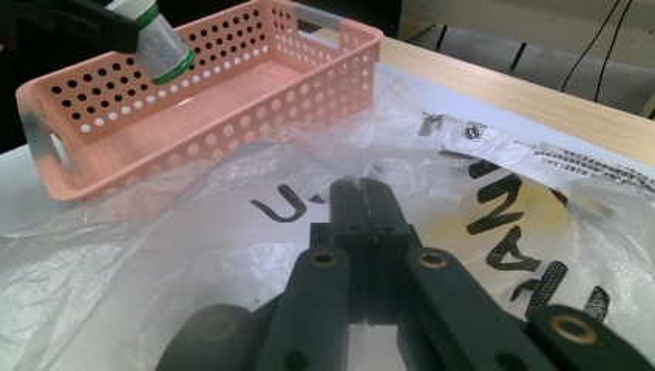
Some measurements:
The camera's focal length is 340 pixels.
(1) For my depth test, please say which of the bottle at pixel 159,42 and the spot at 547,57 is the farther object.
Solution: spot at 547,57
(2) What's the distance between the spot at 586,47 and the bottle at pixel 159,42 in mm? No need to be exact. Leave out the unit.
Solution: 1416
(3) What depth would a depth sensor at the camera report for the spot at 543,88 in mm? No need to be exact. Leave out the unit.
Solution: 400
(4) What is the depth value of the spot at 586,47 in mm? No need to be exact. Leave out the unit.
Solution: 1149
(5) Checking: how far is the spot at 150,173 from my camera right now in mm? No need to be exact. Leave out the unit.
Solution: 228
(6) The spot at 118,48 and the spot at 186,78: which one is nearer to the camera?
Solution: spot at 118,48
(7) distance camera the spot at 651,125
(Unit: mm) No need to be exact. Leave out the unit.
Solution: 334
